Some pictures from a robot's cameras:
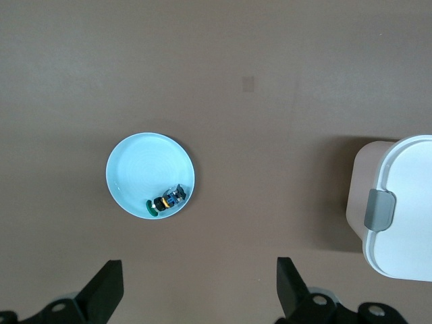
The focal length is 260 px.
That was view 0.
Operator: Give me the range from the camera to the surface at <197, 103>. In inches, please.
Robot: 20.7 inches
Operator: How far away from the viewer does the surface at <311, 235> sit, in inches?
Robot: 22.5 inches
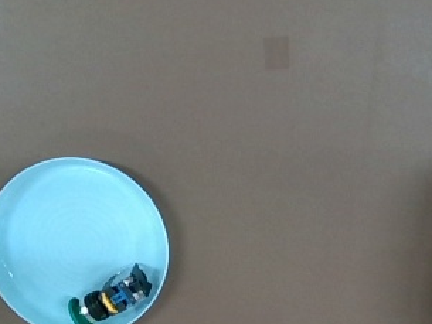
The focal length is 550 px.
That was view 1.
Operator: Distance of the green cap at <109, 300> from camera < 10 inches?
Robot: No
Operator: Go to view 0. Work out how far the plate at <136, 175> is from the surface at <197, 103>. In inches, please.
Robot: 7.9 inches
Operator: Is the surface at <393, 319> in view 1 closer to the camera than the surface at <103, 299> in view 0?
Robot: No
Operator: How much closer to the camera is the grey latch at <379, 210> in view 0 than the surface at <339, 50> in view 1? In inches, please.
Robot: 5.4 inches
